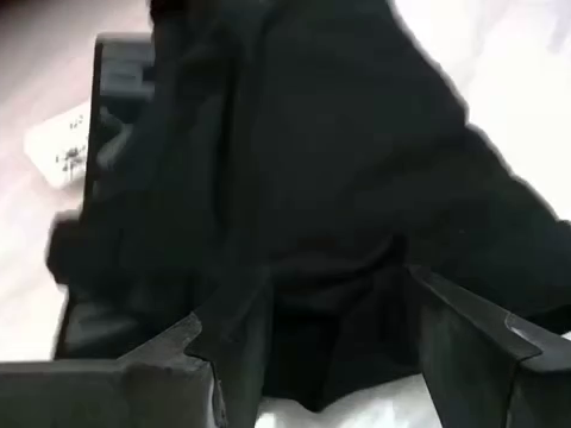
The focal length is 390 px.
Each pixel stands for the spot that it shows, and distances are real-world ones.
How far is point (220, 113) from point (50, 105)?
0.139 meters

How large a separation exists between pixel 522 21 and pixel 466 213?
18.1 centimetres

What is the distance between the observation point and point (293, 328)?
142 millimetres

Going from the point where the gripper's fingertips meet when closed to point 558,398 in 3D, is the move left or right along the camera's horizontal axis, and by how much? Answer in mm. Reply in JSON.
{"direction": "right", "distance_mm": 21}

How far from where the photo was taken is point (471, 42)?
0.797ft

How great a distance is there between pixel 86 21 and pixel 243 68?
19.2cm

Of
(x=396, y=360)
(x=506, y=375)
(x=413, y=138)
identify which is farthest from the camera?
(x=413, y=138)

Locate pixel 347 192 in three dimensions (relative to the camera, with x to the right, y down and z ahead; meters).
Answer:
(0.028, -0.010, 0.171)

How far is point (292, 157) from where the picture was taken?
0.602 ft

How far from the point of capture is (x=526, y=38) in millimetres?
238

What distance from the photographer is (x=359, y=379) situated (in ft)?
0.440

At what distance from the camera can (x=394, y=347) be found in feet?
0.435

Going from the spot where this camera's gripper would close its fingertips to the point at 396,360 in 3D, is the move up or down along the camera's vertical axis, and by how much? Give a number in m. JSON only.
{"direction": "down", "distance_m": 0.031}

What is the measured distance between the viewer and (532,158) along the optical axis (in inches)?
7.21

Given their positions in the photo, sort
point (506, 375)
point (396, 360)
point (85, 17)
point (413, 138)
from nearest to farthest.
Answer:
point (506, 375) < point (396, 360) < point (413, 138) < point (85, 17)

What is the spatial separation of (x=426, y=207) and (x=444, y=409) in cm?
9.6

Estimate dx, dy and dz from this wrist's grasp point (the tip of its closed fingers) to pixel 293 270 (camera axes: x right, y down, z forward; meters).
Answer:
(-0.011, 0.002, 0.043)

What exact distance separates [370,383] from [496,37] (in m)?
0.231

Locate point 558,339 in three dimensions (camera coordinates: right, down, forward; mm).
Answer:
(46, 21, 62)

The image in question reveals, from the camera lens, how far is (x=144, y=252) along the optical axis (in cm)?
16.1

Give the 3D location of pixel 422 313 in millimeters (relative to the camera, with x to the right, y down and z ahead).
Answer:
(32, 23, 89)

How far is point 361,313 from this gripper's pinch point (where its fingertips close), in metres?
0.037

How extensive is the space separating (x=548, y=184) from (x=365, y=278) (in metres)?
0.102

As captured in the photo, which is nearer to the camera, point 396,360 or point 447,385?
point 447,385

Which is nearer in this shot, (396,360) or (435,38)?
(396,360)

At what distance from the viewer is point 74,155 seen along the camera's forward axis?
0.742 feet

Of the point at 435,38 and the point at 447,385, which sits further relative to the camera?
the point at 435,38
